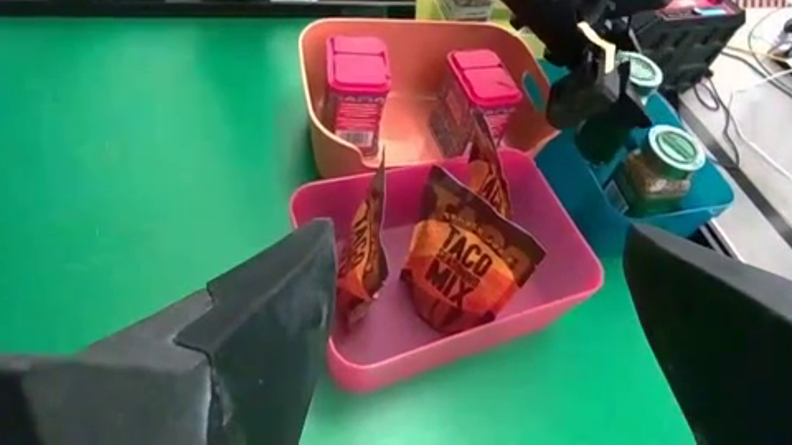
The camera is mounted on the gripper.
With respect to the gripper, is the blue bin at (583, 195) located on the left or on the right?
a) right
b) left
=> a)
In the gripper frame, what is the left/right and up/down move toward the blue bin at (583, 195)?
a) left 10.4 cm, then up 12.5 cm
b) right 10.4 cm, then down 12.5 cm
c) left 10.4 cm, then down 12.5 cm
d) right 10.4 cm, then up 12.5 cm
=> b)
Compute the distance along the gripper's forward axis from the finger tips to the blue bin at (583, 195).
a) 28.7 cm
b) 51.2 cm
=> a)
